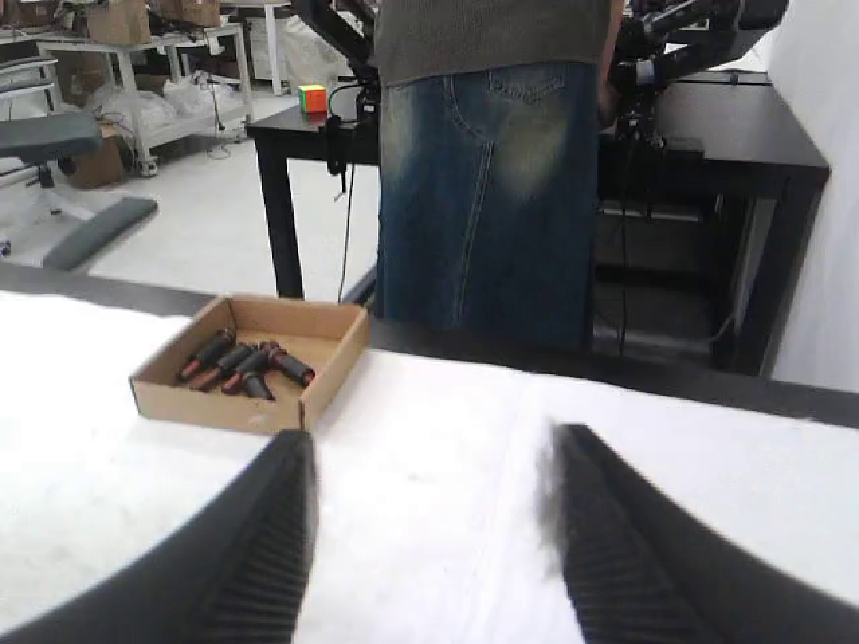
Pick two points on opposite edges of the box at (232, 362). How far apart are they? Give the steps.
Real size ~ 16.8 cm
Endpoints: (153, 355), (349, 373)
Apparent size = sqrt((349 - 153)**2 + (373 - 355)**2) = 197 px
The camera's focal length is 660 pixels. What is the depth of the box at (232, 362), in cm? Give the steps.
Depth = focal length * real size / apparent size = 660 * 16.8 / 197 = 56.3 cm
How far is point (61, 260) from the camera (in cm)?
109.1
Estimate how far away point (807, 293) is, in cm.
121.2
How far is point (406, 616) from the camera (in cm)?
38.9
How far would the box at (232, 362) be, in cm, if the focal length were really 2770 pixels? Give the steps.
Depth = focal length * real size / apparent size = 2770 * 16.8 / 197 = 236.2 cm
